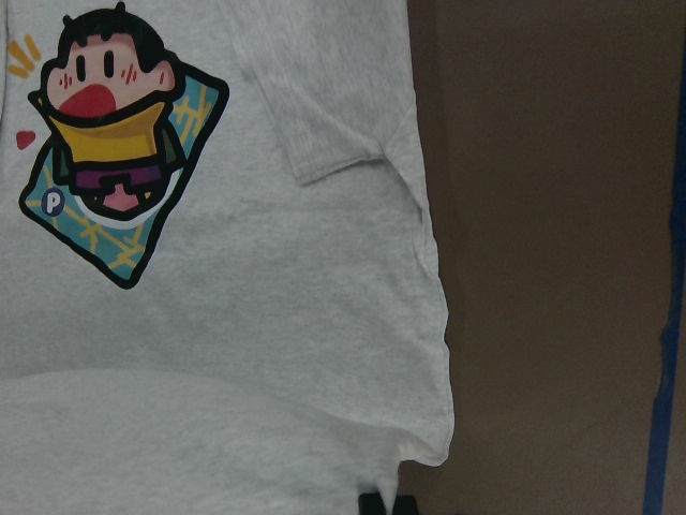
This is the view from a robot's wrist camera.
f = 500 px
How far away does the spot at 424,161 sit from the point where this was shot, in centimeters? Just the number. 31.9
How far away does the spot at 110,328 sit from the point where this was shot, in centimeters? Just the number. 41.2
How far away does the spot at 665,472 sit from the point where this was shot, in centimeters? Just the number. 30.2
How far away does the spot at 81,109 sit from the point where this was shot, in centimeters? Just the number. 39.1
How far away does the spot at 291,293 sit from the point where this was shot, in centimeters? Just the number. 35.6
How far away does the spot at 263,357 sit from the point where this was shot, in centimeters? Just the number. 37.1
